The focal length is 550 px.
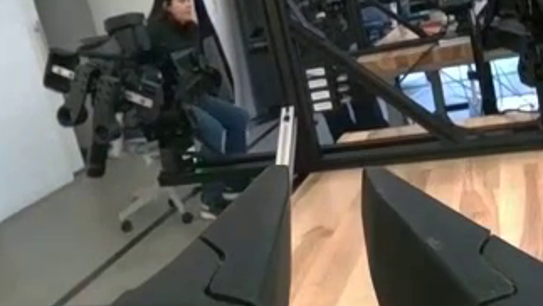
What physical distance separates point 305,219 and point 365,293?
20.0 cm

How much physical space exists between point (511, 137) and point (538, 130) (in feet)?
0.14

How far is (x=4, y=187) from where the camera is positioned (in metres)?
3.87

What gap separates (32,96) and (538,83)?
13.165 feet

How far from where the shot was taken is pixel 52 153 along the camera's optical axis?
13.787 feet

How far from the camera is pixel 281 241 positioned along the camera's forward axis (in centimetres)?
7.8

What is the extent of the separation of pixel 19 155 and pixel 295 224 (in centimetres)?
377.3

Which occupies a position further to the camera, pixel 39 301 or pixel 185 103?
pixel 39 301

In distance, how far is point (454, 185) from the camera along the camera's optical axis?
2.199 feet

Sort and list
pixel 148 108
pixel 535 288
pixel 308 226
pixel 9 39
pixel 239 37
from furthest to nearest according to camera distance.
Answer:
pixel 239 37
pixel 9 39
pixel 148 108
pixel 308 226
pixel 535 288

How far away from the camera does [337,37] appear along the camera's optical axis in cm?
248.0

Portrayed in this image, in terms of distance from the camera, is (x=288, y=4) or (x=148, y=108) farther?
(x=148, y=108)

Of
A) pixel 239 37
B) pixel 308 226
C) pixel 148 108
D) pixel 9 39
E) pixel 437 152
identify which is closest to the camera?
pixel 308 226

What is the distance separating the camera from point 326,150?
2.862 feet

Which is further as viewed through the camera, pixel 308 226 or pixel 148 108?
pixel 148 108

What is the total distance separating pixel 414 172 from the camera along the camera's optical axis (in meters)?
0.75

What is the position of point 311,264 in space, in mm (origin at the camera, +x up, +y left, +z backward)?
(-112, -42, -571)

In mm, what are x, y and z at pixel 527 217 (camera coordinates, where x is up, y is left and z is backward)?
(-64, -257, -551)

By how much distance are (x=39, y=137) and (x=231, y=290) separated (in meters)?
4.40

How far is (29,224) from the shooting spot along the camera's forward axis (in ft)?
12.35

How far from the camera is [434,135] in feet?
2.48

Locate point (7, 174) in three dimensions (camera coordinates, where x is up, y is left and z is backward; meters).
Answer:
(-0.139, 1.837, -3.886)
